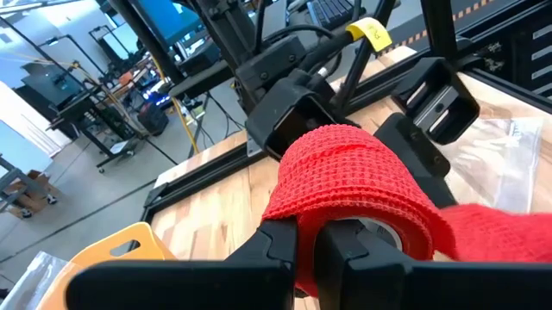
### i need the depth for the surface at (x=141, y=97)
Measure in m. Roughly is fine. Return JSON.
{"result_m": 4.3}

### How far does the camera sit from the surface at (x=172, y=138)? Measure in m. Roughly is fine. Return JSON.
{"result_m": 3.8}

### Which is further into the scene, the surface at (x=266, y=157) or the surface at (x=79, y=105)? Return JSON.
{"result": "surface at (x=79, y=105)"}

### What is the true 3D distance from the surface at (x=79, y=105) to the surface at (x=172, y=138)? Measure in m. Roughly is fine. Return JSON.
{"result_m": 1.2}

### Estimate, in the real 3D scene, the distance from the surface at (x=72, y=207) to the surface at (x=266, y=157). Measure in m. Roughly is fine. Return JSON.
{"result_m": 4.1}

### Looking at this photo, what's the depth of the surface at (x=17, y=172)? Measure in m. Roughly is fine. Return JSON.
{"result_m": 3.8}

